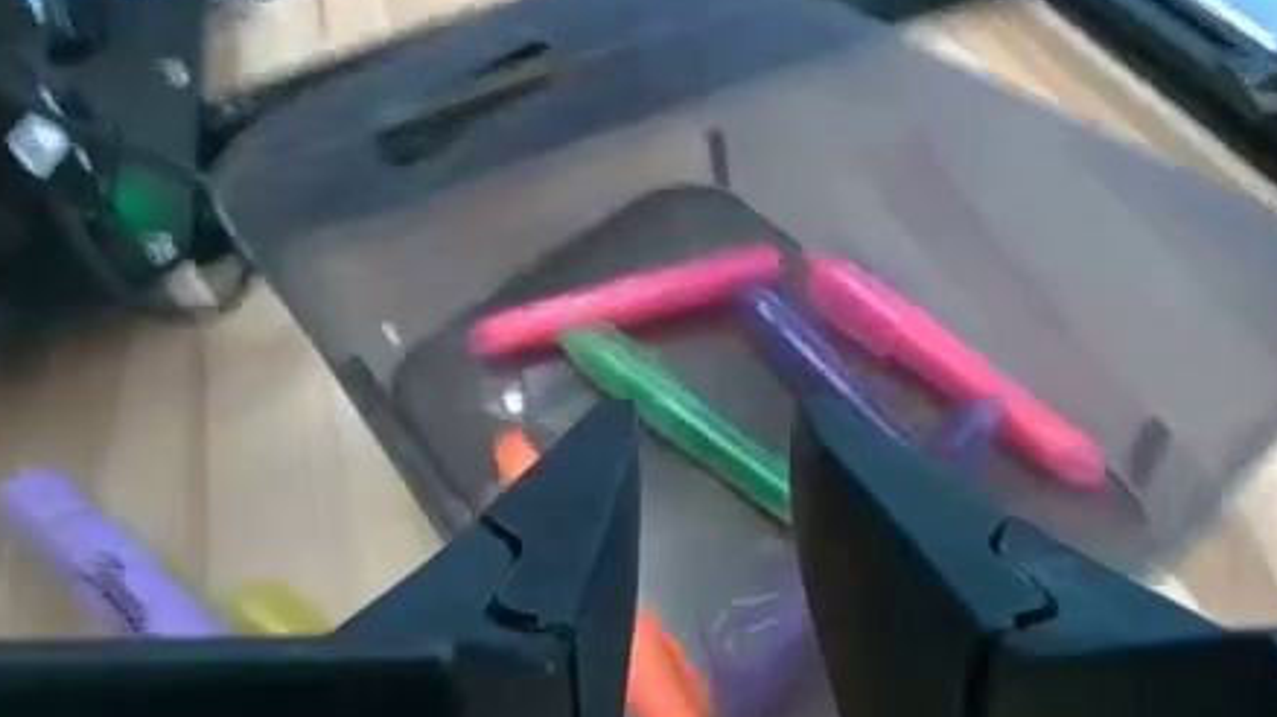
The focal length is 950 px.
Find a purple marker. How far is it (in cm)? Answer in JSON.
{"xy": [126, 590], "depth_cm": 21.8}
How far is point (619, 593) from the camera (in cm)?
8.1
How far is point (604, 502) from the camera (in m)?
0.08
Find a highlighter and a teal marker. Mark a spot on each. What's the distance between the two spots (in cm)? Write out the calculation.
Highlighter: pixel (651, 295), depth: about 25.6 cm
Teal marker: pixel (610, 359), depth: about 24.6 cm
Offset in the image plane: about 2.0 cm
Depth offset = 25.6 - 24.6 = 1.0 cm
Distance = sqrt(offset in the image plane^2 + depth offset^2) = sqrt(2.0^2 + 1.0^2) = 2.2 cm
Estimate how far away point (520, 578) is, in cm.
6.4
